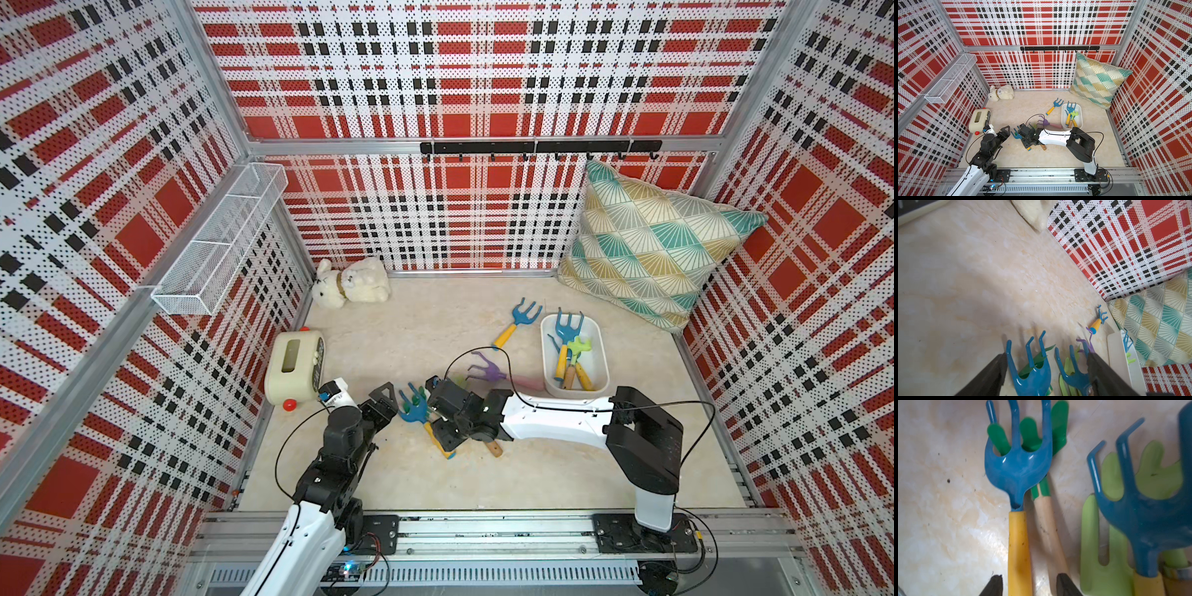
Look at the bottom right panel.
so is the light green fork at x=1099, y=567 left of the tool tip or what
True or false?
False
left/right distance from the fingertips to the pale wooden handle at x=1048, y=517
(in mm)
19 right
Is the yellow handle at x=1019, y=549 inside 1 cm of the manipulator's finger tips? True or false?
False
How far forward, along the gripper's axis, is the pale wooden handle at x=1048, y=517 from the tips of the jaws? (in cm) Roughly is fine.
5
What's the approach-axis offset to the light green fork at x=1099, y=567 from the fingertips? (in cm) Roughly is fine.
3
